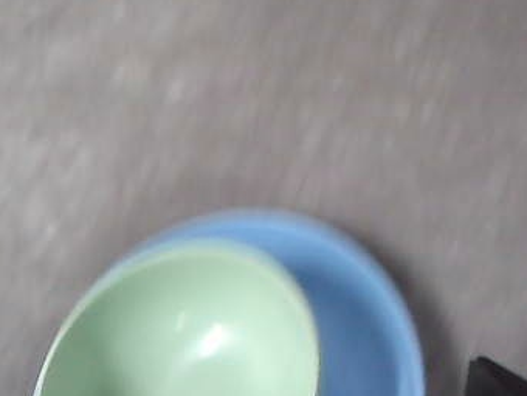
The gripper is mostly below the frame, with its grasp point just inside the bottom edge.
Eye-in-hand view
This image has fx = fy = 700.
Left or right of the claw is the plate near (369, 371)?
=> Right
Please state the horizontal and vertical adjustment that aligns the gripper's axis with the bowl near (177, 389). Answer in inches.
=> Left by 0.7 in, down by 5.5 in
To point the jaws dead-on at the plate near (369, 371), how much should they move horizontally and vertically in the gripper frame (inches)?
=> Right by 2.9 in, down by 4.6 in
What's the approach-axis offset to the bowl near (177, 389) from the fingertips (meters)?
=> ~0.196 m
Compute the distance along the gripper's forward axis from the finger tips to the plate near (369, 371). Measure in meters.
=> ~0.175 m
